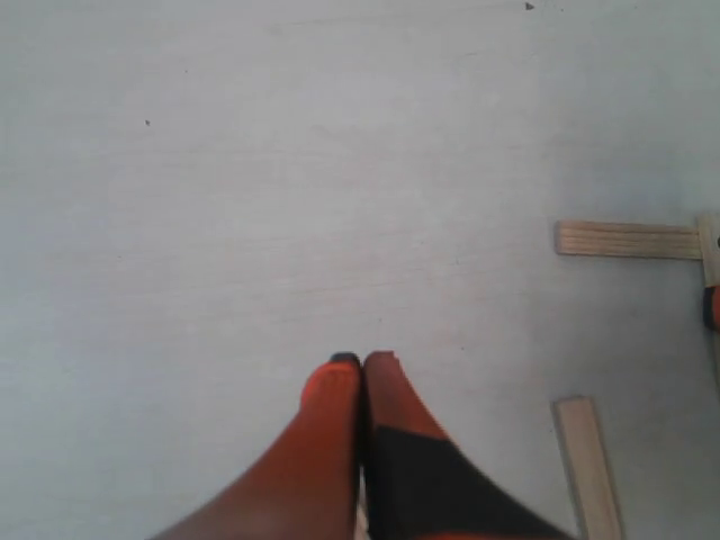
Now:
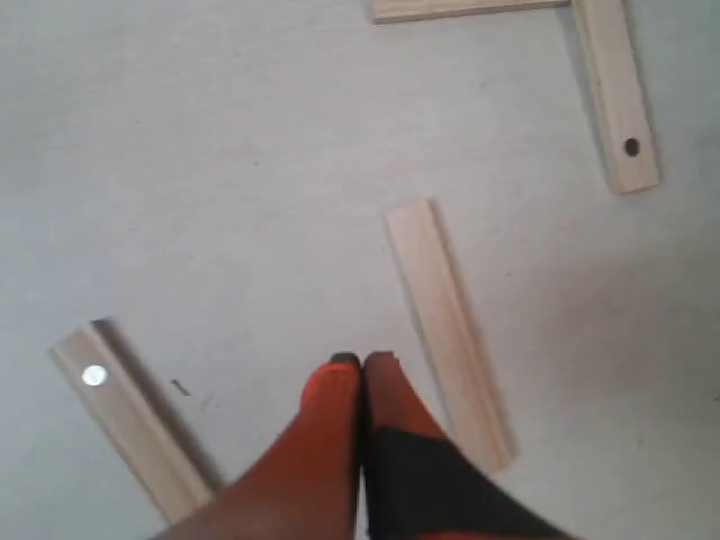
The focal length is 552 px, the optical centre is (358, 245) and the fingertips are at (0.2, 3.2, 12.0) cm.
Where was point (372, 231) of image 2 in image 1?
[546, 417]
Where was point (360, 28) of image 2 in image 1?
[548, 257]
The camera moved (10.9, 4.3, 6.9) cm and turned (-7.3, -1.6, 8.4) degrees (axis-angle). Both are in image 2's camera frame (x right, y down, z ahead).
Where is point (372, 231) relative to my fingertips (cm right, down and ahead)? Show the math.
Same point in image 1: (546, 417)
Lens distortion: small
With the camera's turn undone = (546, 417) rotated by (7.3, 1.6, -8.4) degrees = (576, 314)
Shift in x = 576 - 372 = 204 px
Pixels from centre = 576 - 358 = 218 px
Depth = (focal length * move right - pixels from centre * move ahead) / shift = (552 * 10.9 - 218 * 6.9) / 204 = (6016.8 - 1504.2) / 204 = 4512.6 / 204 = 22.1 cm
Right of the camera = (x - centre x) * depth / focal length = (372 - 358) * 22.1 / 552 = 0.6 cm
Down from the camera = (y - centre y) * depth / focal length = (231 - 245) * 22.1 / 552 = -0.6 cm
From the fingertips = (right, down, depth) - fingertips = (0.6, -0.6, 22.1) - (0.2, 3.2, 12.0) = (0.4, -3.8, 10.1) cm
If I closed now, would that point be between the fingertips? no
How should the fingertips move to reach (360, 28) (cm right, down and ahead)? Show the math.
Same point in image 1: (548, 257)
Lens distortion: small
With the camera's turn undone = (548, 257) rotated by (7.3, 1.6, -8.4) degrees = (562, 157)
Shift in x = 562 - 360 = 202 px
Pixels from centre = 562 - 358 = 204 px
Depth = (focal length * move right - pixels from centre * move ahead) / shift = (552 * 10.9 - 204 * 6.9) / 202 = (6016.8 - 1407.6) / 202 = 4609.2 / 202 = 22.8 cm
Right of the camera = (x - centre x) * depth / focal length = (360 - 358) * 22.8 / 552 = 0.1 cm
Down from the camera = (y - centre y) * depth / focal length = (28 - 245) * 22.8 / 552 = -9.0 cm
From the fingertips = (right, down, depth) - fingertips = (0.1, -9.0, 22.8) - (0.2, 3.2, 12.0) = (-0.1, -12.2, 10.8) cm
If I closed now, would that point be between the fingertips? no
